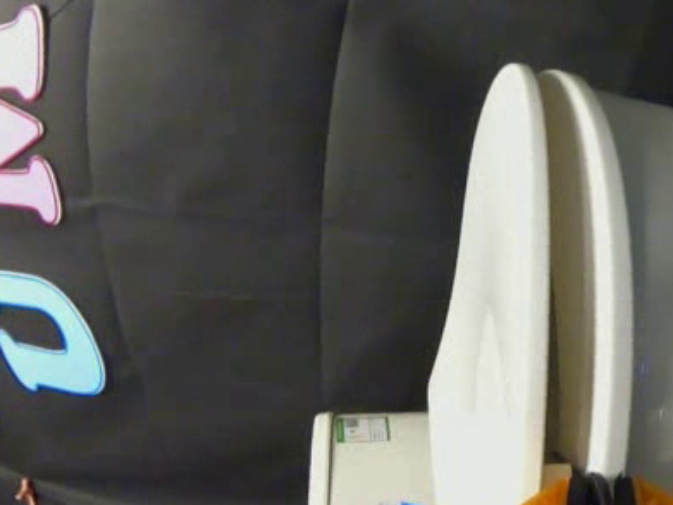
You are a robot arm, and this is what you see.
1. Estimate the camera's range to the surface at (x=160, y=447). (Unit: meters)
1.129
2. How far away does the surface at (x=314, y=357) sit from the point where this was shot? (Unit: meters)
0.926
3. Distance of the surface at (x=319, y=200) from the lens? (Unit: meters)
0.772
4. The surface at (x=160, y=393) or the surface at (x=377, y=197), which one's closer?
surface at (x=377, y=197)
5. Based on this photo, what's the distance between the surface at (x=234, y=193) and the surface at (x=314, y=357)? (Unit: meters)
0.330
6. So how far away from us is the surface at (x=393, y=111) in this picture? (Unit: meters)
0.689
7. distance camera the surface at (x=234, y=193)
(Unit: meters)
0.786
